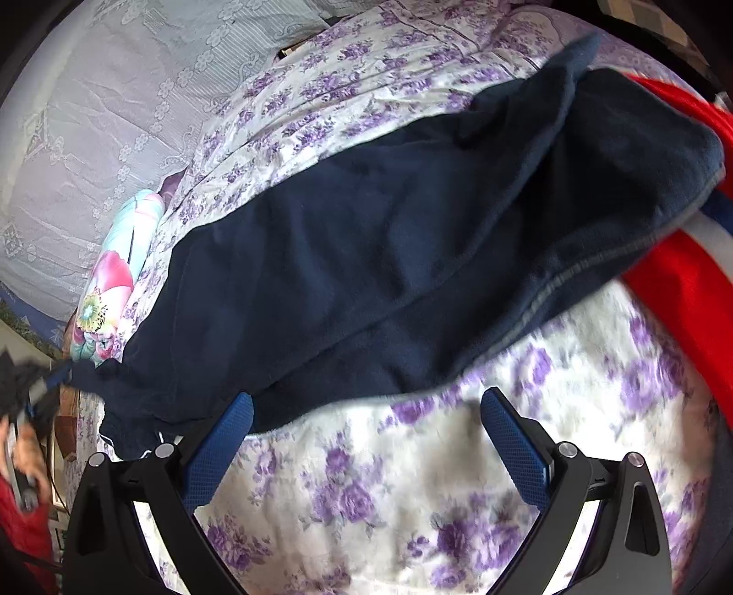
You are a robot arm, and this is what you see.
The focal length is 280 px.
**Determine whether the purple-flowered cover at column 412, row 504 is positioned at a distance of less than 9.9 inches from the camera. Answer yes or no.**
Yes

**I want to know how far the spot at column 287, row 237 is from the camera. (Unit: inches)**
7.9 inches

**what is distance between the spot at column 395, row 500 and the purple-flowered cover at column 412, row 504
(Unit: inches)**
0.3 inches

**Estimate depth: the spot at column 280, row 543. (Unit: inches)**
4.7 inches

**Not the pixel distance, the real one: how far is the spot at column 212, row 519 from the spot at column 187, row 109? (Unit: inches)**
27.8 inches

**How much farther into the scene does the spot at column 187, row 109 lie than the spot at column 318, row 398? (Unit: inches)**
10.0 inches

